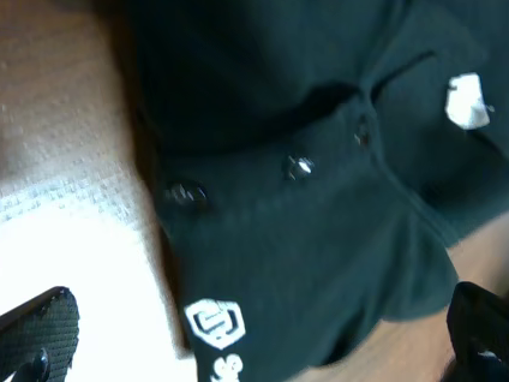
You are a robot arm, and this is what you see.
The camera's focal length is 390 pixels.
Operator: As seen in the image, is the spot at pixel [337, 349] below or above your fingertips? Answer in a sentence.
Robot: In the image, the spot at pixel [337, 349] is below the fingertips.
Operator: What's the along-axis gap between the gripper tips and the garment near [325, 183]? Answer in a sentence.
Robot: To be level with the garment, the gripper must still advance 5.7 cm.
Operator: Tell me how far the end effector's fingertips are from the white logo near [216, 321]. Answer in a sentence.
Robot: The white logo near [216, 321] is located 6.1 cm from the end effector's fingertips.
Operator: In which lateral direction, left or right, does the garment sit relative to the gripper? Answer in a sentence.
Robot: With the gripper as reference, the garment sits to the right.
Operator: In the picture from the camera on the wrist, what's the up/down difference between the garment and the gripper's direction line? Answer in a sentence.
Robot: The vertical component of the garment's offset from the gripper axis, in the wrist image, is 0.3 cm up.
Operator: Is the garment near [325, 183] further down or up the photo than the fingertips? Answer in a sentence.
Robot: In the photo, the garment near [325, 183] appears further up.
